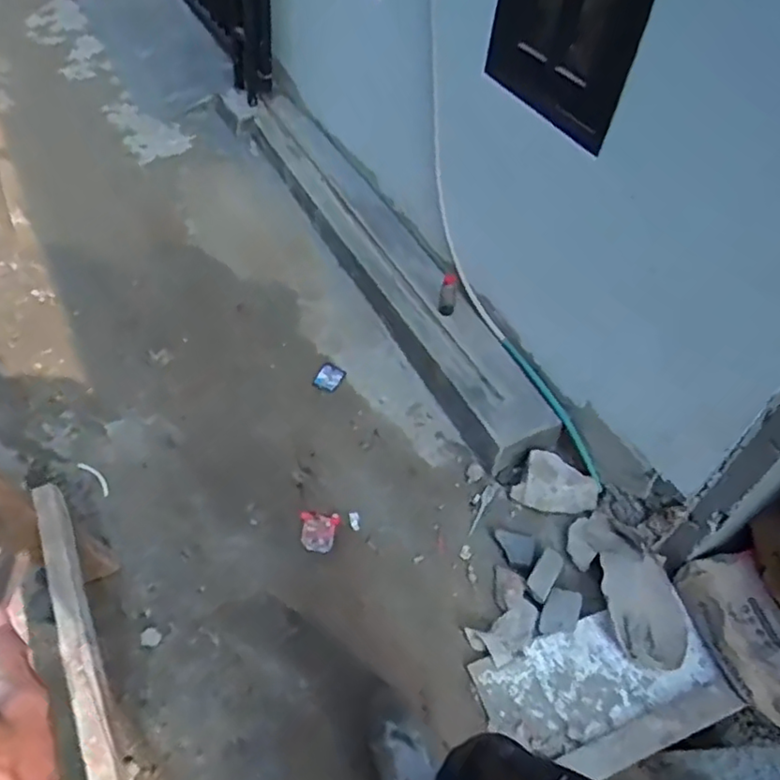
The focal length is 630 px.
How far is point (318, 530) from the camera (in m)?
1.528
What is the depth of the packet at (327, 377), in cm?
187.9
